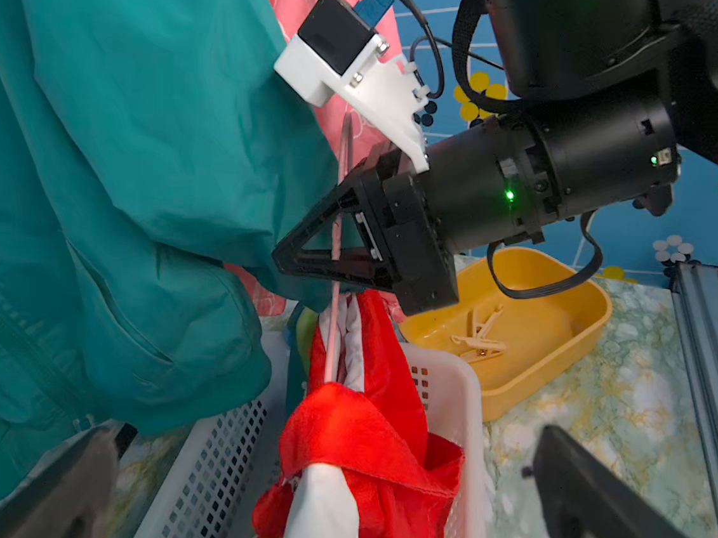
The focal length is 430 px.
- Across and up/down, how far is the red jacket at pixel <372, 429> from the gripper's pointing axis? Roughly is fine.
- right 3cm and down 10cm
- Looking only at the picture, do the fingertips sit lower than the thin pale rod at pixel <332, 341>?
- yes
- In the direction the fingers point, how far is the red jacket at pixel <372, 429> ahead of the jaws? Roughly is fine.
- 8cm
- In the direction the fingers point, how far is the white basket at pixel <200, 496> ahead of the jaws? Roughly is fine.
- 18cm
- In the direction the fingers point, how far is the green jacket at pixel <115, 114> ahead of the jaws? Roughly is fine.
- 16cm
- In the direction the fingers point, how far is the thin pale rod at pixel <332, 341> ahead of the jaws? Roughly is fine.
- 15cm
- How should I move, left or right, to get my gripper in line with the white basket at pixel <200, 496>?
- left
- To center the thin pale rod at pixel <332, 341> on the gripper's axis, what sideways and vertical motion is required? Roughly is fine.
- right 1cm and down 11cm
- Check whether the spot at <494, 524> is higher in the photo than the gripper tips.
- no
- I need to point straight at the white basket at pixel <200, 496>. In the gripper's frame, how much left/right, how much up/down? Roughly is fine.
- left 11cm and down 33cm
